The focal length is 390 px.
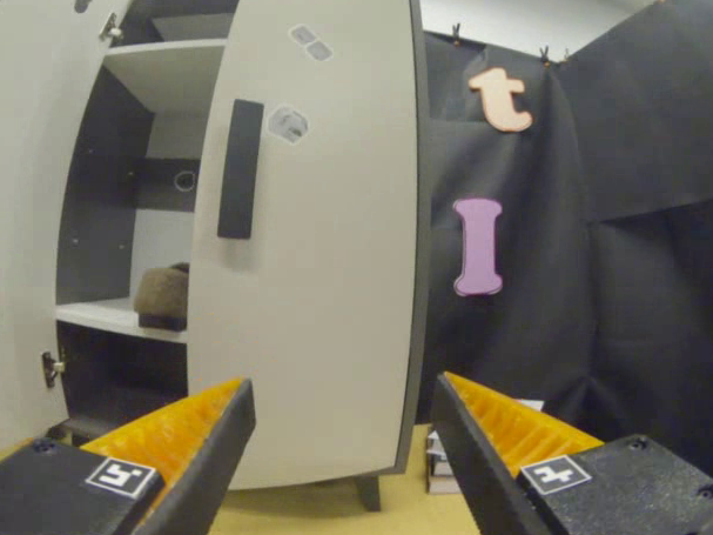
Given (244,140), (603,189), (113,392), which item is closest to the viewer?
(244,140)

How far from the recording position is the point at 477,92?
3.560 feet

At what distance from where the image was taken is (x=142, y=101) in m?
0.609

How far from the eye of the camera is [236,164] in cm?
37.9

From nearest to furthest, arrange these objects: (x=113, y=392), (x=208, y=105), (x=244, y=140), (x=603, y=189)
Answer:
(x=244, y=140)
(x=113, y=392)
(x=208, y=105)
(x=603, y=189)

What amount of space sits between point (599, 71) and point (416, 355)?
1.238 meters

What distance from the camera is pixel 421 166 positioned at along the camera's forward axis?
0.463m

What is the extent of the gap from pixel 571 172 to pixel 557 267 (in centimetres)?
36.1

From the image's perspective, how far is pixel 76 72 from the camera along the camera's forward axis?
354 mm

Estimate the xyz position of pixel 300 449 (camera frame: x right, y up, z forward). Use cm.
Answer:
(-6.6, -26.2, 41.9)

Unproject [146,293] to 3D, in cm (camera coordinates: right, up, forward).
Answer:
(-25.6, -4.2, 40.9)

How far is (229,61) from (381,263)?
361 millimetres

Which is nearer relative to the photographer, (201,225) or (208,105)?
(201,225)

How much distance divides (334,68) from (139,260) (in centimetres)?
56.9

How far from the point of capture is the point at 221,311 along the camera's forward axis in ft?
1.332

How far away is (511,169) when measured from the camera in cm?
105.1

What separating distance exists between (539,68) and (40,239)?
5.153 feet

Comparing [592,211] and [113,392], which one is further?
[592,211]

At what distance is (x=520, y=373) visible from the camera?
1.061 m

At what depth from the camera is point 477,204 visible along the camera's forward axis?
41.24 inches

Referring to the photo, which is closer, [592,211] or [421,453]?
[421,453]

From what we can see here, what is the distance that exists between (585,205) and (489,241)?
386 mm

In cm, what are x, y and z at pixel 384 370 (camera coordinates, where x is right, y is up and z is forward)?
(3.6, -14.5, 44.8)
